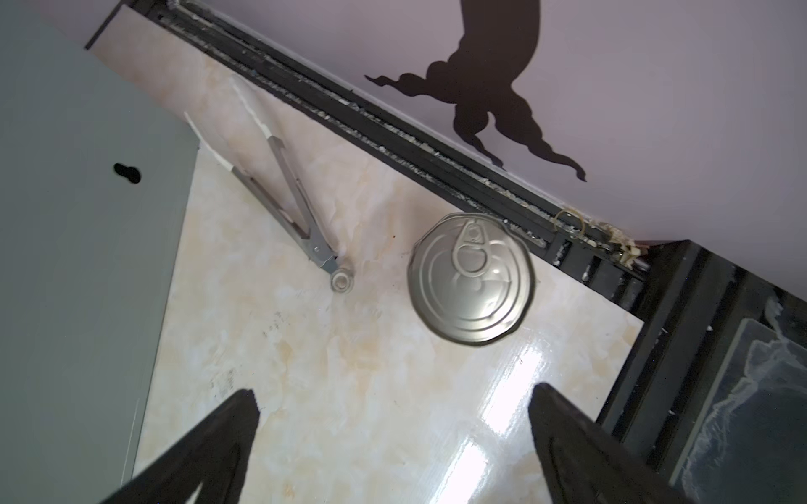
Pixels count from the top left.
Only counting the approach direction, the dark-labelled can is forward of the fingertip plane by 7.8 centimetres.
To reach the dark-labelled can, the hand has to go right.
